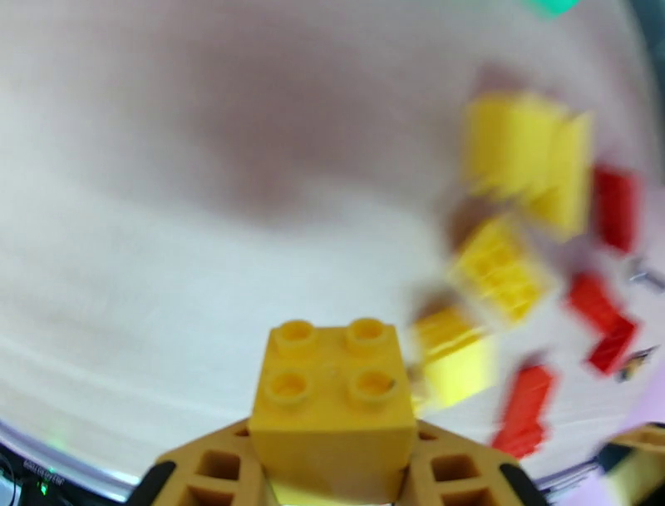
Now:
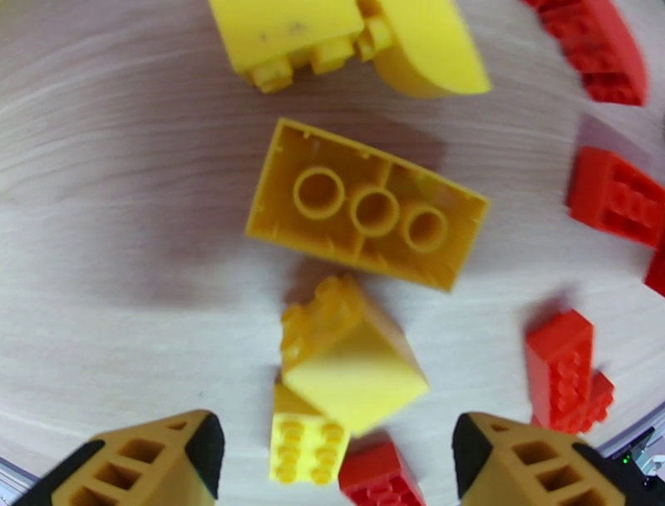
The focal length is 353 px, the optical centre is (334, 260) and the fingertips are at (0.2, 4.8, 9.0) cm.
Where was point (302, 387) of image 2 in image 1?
[443, 368]
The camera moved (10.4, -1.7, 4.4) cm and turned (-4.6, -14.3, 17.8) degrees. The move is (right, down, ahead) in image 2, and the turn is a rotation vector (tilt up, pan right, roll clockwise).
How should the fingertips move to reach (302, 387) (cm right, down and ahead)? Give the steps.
Same point in image 1: (443, 368)
Lens distortion: small
Without the rotation = (443, 368) rotated by (4.6, 14.3, -17.8) degrees = (574, 293)
Shift in x = 574 - 302 = 272 px
Pixels from centre = 574 - 334 = 240 px
Depth = (focal length * move right - pixels from centre * move ahead) / shift = (353 * 10.4 - 240 * 4.4) / 272 = (3671.2 - 1056) / 272 = 2615.2 / 272 = 9.6 cm
Right of the camera = (x - centre x) * depth / focal length = (302 - 334) * 9.6 / 353 = -0.9 cm
Down from the camera = (y - centre y) * depth / focal length = (387 - 260) * 9.6 / 353 = 3.5 cm
From the fingertips = (right, down, depth) - fingertips = (-0.9, 3.5, 9.6) - (0.2, 4.8, 9.0) = (-1.1, -1.3, 0.6) cm
Between the fingers? maybe
